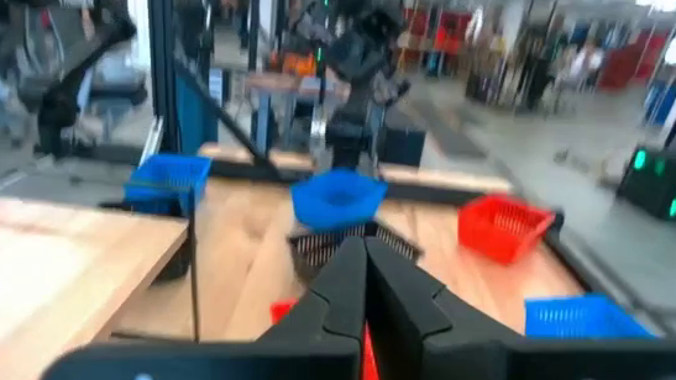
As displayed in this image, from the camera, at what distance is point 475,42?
4.61 metres

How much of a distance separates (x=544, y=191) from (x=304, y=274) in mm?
3302

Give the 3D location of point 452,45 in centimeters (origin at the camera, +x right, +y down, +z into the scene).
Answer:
(133.7, -169.3, 467.1)

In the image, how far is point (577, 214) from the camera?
10.050 feet

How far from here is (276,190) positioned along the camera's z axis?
0.79 m

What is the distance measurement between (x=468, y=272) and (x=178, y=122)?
59.1 cm

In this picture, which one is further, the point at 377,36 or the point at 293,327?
the point at 377,36

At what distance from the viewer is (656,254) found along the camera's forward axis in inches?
103.51

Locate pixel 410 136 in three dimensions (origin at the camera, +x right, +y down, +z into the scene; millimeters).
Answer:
(442, -328, 2445)

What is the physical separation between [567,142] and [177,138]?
4.62 meters

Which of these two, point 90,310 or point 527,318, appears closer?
point 90,310

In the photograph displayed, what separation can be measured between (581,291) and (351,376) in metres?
0.68

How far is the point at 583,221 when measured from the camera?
9.722ft

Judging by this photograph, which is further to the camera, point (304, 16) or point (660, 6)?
point (660, 6)

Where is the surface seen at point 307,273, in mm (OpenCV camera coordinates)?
(-41, 109, 524)

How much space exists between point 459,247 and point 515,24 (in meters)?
4.58

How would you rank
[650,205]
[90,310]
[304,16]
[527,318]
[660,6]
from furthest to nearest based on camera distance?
1. [660,6]
2. [650,205]
3. [304,16]
4. [527,318]
5. [90,310]

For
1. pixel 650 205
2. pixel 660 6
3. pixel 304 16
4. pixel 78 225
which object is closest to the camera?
pixel 78 225

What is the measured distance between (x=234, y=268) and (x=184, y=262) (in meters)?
0.07

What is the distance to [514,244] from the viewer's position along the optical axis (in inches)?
24.44

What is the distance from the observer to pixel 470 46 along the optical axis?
4637 millimetres

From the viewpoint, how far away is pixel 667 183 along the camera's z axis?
9.805ft

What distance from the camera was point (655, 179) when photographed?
3062mm
